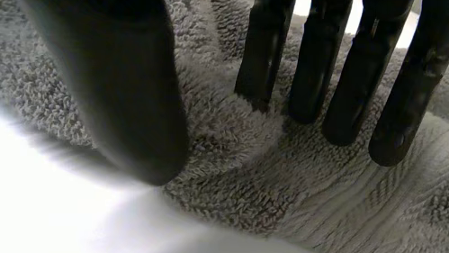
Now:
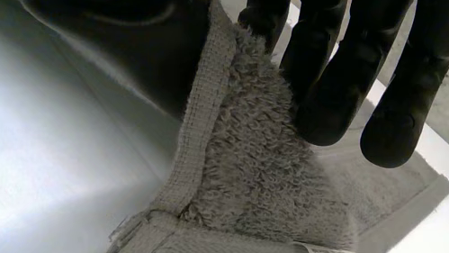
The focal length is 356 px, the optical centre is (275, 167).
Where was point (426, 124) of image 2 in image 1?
out of view
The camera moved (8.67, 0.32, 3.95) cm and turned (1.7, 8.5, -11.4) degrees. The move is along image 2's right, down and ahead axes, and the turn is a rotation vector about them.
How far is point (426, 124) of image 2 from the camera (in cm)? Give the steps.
In image 1: out of view, so can't triangulate
Estimated depth ≈ 59.4 cm
